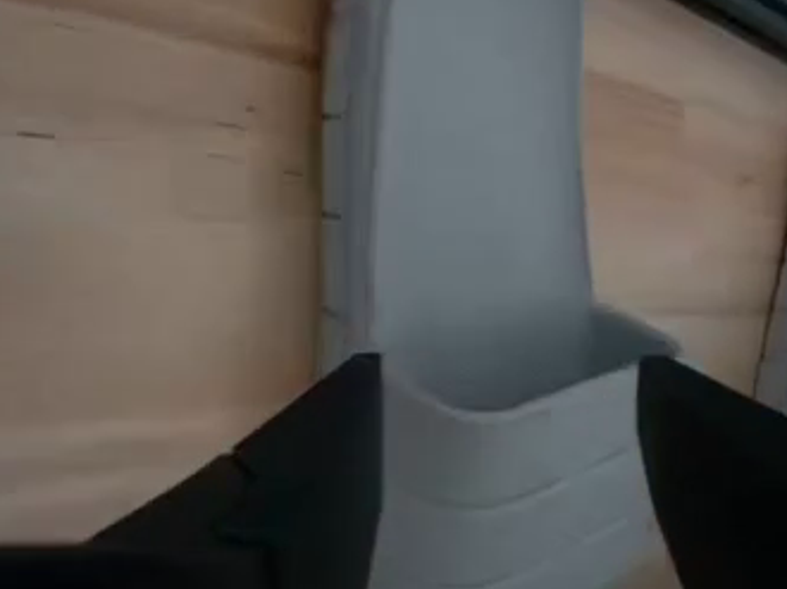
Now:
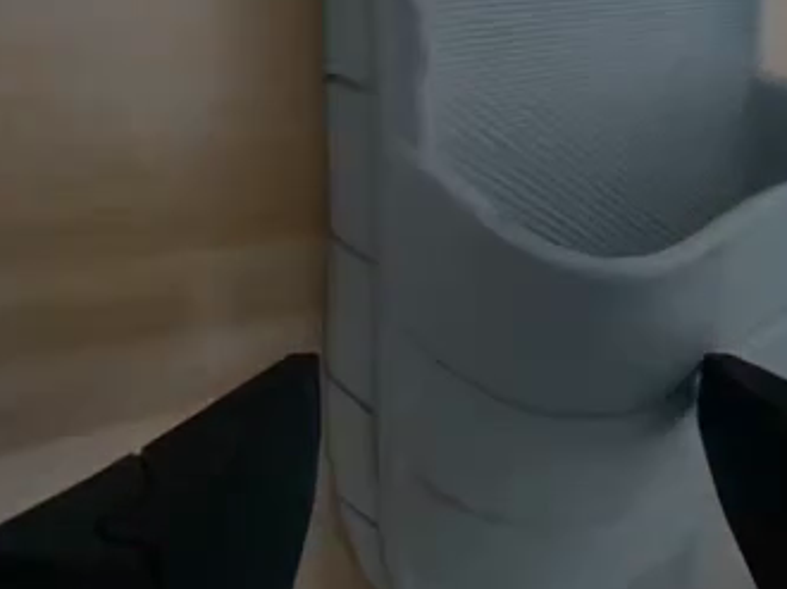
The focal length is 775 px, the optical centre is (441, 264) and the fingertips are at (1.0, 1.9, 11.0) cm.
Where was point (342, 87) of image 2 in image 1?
[327, 315]
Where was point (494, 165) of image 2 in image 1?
[417, 365]
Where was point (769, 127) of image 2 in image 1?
[601, 341]
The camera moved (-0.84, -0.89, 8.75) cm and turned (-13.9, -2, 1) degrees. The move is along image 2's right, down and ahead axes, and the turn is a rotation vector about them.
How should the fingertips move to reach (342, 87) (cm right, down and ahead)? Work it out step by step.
In image 1: (327, 315)
Lens distortion: small
Corrected for the turn = (327, 315) rotated by (13.9, 2, -1) degrees = (353, 127)
Shift in y = 127 - 87 = 40 px
Pixels from centre = 127 - 264 = -137 px
Depth = (focal length · move down - pixels from centre · move ahead) / shift = (775 · (-0.89) - (-137) · 8.75) / 40 = (-689.75 - (-1198.75)) / 40 = 509 / 40 = 12.7 cm
Right of the camera = (x - centre x) · depth / focal length = (342 - 441) · 12.7 / 775 = -1.6 cm
Down from the camera = (y - centre y) · depth / focal length = (87 - 264) · 12.7 / 775 = -2.9 cm
From the fingertips = (right, down, depth) - fingertips = (-1.6, -2.9, 12.7) - (1.0, 1.9, 11.0) = (-2.6, -4.8, 1.7) cm
Between the fingers? no
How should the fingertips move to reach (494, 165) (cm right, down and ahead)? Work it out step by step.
In image 1: (417, 365)
Lens distortion: small
Corrected for the turn = (417, 365) rotated by (13.9, 2, -1) degrees = (444, 176)
Shift in x = 444 - 494 = -50 px
Pixels from centre = 444 - 441 = 3 px
Depth = (focal length · move right - pixels from centre · move ahead) / shift = (775 · (-0.84) - 3 · 8.75) / (-50) = (-651 - 26.25) / (-50) = -677.25 / (-50) = 13.5 cm
Right of the camera = (x - centre x) · depth / focal length = (494 - 441) · 13.5 / 775 = 0.9 cm
Down from the camera = (y - centre y) · depth / focal length = (165 - 264) · 13.5 / 775 = -1.7 cm
From the fingertips = (right, down, depth) - fingertips = (0.9, -1.7, 13.5) - (1.0, 1.9, 11.0) = (-0.1, -3.6, 2.5) cm
Between the fingers? no
